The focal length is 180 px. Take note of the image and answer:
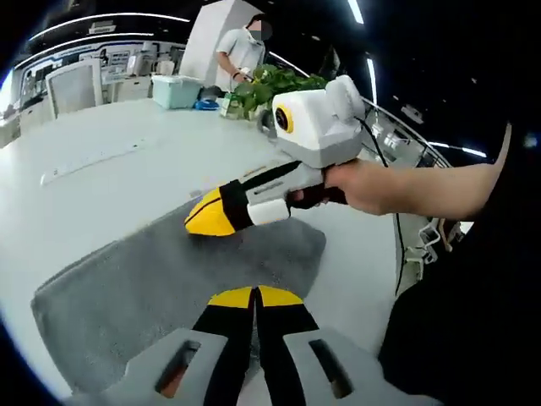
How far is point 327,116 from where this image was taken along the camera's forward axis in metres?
0.125

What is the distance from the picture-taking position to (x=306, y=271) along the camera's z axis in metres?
0.211

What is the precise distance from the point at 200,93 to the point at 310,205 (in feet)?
2.442

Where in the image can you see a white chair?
[72,85]

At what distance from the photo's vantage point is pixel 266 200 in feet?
0.472

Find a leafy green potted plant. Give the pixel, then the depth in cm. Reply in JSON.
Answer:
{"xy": [274, 85], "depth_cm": 54.0}

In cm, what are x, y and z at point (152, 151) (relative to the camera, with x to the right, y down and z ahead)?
(-22.6, -11.1, 30.8)

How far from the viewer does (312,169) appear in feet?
0.485

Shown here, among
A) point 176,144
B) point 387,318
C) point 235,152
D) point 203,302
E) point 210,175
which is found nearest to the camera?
point 203,302

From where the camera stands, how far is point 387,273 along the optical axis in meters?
0.260

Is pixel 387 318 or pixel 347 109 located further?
pixel 387 318

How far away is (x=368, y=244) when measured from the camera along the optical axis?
0.308 metres

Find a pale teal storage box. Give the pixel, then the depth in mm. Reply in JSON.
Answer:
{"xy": [177, 89], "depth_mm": 524}

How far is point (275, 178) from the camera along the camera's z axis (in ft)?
0.575

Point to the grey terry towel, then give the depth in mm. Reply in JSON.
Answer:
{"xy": [161, 288], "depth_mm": 135}

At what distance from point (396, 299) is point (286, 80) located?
697 mm

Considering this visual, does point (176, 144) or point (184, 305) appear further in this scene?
point (176, 144)

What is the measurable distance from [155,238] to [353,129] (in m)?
0.226

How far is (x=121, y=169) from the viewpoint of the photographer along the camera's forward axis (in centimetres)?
23.8

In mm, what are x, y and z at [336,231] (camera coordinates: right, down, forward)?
(134, 46, 305)

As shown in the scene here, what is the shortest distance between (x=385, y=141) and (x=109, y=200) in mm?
6436

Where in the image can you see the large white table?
(101, 177)
